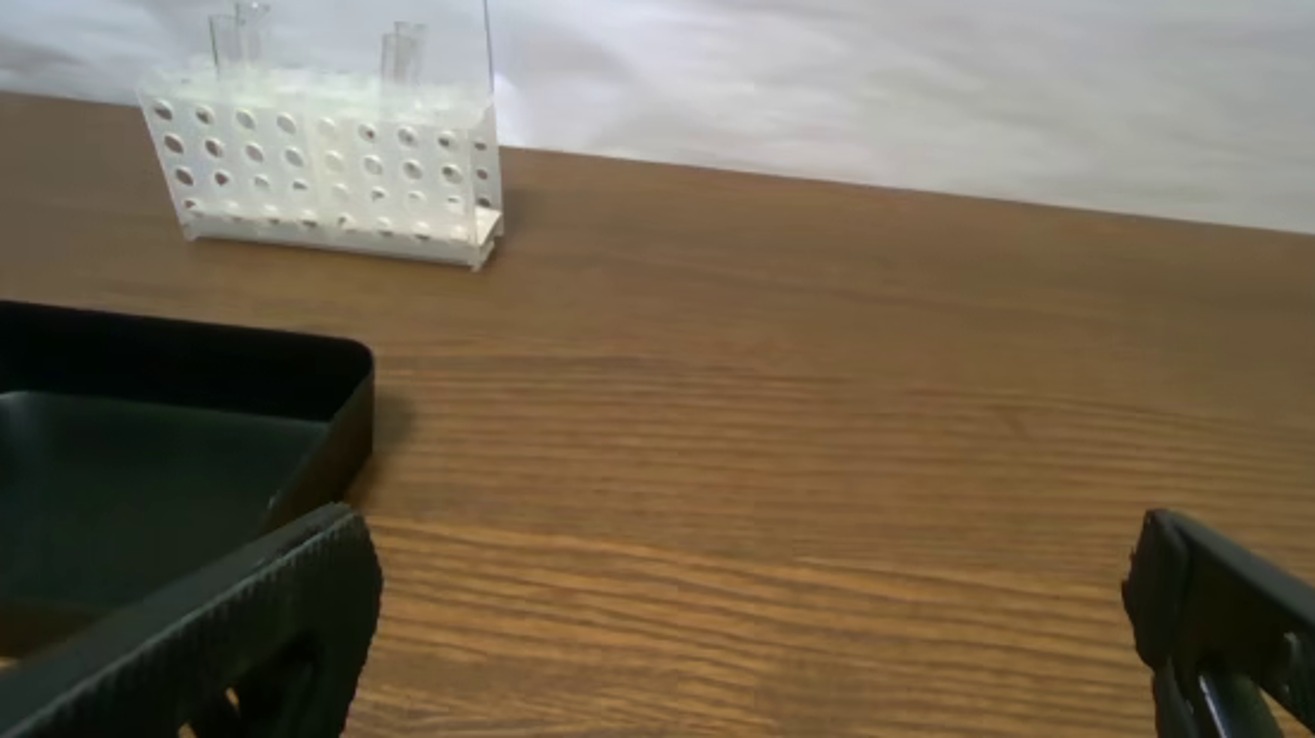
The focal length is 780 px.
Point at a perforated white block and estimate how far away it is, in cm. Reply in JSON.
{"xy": [320, 163], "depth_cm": 44.7}
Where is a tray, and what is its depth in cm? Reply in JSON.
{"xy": [184, 428], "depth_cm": 33.6}
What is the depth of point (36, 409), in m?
0.336
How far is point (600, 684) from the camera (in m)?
0.262
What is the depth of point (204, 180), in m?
0.456
